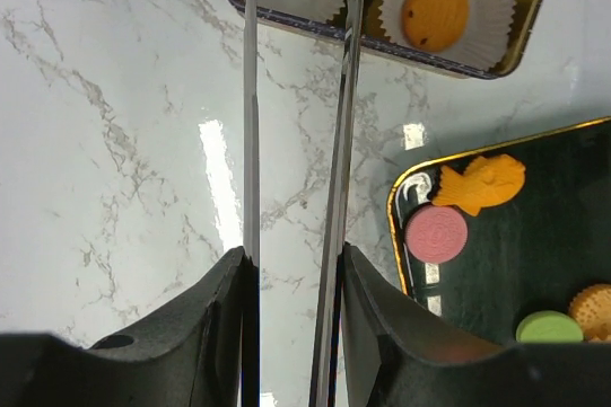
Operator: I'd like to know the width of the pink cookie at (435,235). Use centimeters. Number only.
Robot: 4.4
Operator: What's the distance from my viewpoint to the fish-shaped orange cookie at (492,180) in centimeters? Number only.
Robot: 29.6
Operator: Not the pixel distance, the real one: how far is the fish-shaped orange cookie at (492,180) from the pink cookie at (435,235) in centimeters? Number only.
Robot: 5.4
